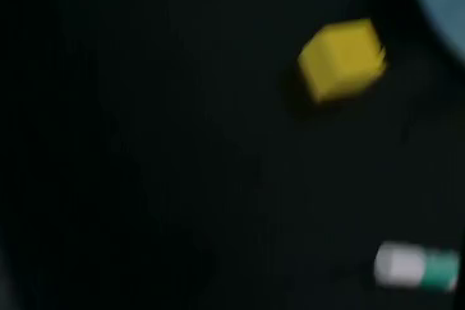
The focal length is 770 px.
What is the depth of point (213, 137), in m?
0.459
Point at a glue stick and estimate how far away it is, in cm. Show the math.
Position in the image: (417, 265)
Endpoints: (414, 288), (418, 245)
Size in the image = √((418 - 414)² + (288 - 245)²) = 43 px
Real size ≈ 2.6 cm
Distance from the camera = focal length · real size / size in the image = 770 · 2.6 / 43 = 46.6 cm
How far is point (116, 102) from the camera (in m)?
0.447
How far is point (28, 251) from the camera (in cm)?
39.7
